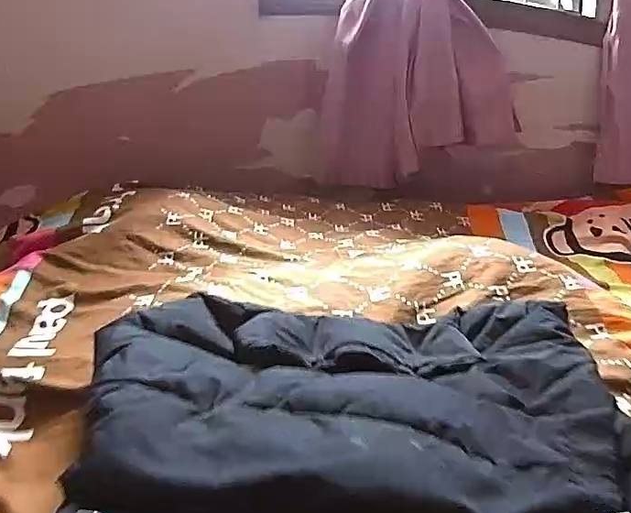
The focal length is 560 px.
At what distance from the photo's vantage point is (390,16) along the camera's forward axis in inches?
47.75

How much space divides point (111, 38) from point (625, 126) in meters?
1.32

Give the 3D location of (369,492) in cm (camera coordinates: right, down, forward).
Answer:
(3.4, 14.9, 33.5)

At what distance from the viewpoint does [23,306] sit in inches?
31.34

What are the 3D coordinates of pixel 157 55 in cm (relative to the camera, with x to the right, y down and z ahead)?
(-37.9, -49.1, 125.8)

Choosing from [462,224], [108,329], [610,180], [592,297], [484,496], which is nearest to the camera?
[484,496]

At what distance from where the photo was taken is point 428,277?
75.7cm

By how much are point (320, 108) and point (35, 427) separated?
3.239ft

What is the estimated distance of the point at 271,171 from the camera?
137.1cm

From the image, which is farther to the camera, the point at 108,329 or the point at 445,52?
the point at 445,52

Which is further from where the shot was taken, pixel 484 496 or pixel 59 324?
pixel 59 324

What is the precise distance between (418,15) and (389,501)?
1.15 metres

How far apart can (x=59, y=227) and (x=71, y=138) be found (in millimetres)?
394

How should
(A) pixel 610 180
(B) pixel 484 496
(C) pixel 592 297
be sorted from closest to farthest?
(B) pixel 484 496, (C) pixel 592 297, (A) pixel 610 180

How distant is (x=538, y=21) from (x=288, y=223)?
0.85m

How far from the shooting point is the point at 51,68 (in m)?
1.23

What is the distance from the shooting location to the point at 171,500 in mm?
337

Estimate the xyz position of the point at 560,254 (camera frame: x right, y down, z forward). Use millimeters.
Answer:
(516, -18, 1115)

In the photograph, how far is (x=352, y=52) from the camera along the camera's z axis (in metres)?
1.23

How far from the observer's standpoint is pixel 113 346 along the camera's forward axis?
52.1cm

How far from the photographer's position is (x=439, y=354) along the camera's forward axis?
1.885ft

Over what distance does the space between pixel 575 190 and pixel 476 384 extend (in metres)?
1.10

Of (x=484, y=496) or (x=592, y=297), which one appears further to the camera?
(x=592, y=297)
